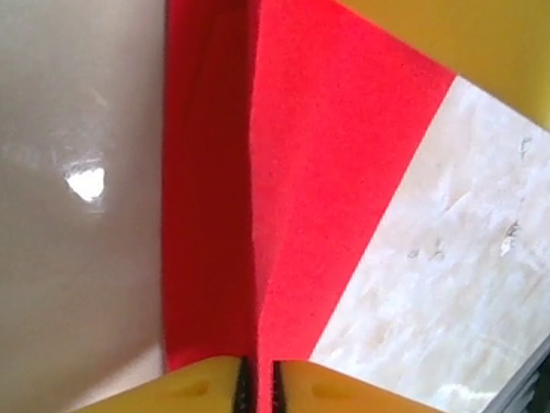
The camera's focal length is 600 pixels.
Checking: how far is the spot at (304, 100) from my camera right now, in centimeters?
11 centimeters
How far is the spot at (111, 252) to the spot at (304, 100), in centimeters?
4 centimeters
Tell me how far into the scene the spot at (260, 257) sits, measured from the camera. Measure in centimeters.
11 centimeters
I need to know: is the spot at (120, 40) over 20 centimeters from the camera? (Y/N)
N
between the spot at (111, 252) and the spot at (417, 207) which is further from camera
the spot at (417, 207)
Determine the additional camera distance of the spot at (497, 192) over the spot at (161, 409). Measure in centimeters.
13 centimeters
